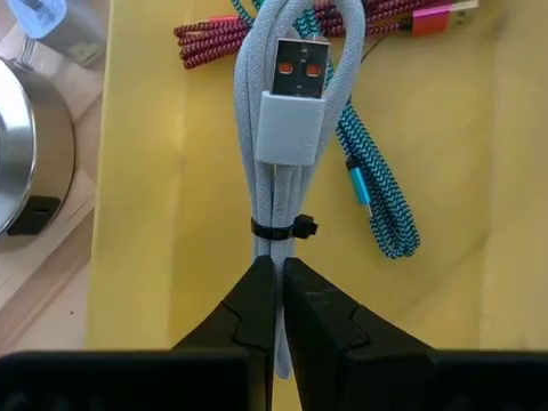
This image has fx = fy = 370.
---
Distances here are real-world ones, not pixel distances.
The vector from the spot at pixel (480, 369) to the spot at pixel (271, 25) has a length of 3.3 inches.
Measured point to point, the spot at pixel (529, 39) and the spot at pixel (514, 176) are 2.7 inches apart.
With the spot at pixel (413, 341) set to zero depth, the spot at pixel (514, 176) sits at 5.3 inches.
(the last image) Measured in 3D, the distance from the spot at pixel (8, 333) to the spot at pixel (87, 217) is 3.9 inches.
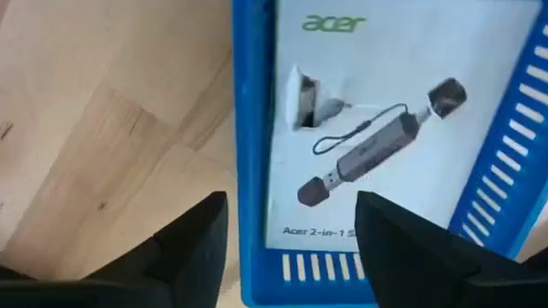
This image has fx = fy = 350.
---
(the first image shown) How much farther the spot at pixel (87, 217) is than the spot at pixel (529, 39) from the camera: 1.2 inches.
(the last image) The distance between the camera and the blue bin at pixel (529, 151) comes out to 5.1 inches.
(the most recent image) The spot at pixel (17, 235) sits 7.8 inches from the camera.
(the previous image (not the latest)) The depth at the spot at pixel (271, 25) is 3.6 inches.
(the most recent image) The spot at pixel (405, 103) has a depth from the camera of 5.1 inches.
